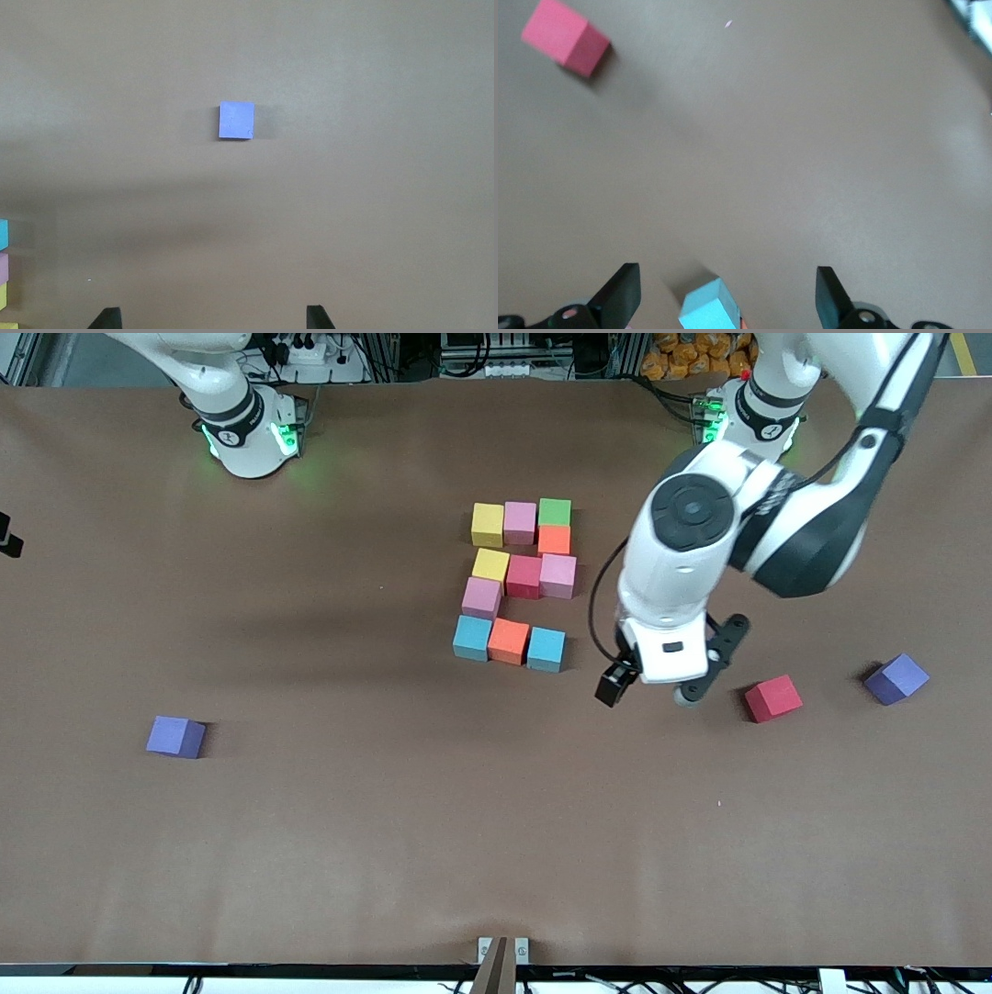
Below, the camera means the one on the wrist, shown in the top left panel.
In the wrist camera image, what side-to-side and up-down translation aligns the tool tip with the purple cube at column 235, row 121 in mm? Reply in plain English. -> Slide 15 millimeters to the right and 145 millimeters up.
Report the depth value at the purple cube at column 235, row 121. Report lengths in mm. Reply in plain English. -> I'd estimate 550 millimeters.
